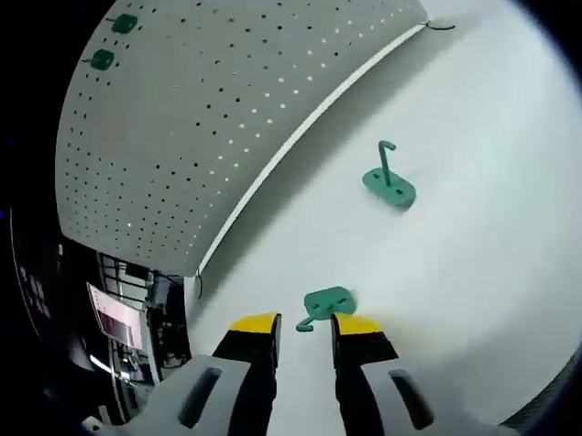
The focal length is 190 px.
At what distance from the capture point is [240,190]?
0.29 metres

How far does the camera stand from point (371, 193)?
0.15 meters

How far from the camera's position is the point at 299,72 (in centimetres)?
19.1

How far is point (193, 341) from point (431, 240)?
0.50 meters

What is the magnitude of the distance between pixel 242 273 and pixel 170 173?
6.87 inches

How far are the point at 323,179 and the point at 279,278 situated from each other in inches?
4.42

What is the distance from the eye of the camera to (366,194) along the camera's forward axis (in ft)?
0.49

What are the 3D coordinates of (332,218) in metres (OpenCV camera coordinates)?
(0.036, 0.000, 0.169)

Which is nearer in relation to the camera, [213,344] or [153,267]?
[213,344]

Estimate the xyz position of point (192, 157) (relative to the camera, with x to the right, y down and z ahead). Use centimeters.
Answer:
(-13.3, -8.2, 22.7)

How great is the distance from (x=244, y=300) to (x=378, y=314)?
17.7cm

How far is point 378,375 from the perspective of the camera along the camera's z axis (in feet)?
0.14

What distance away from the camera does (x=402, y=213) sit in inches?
4.77

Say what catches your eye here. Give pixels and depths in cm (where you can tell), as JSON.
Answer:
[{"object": "pegboard", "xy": [227, 117], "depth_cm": 20.8}, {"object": "upright wire hook", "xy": [388, 179]}]

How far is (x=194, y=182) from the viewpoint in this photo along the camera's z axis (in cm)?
25.3

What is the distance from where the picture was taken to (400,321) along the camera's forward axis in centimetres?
9.7

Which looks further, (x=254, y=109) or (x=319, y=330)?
(x=254, y=109)

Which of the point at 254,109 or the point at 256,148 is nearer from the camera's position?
the point at 254,109
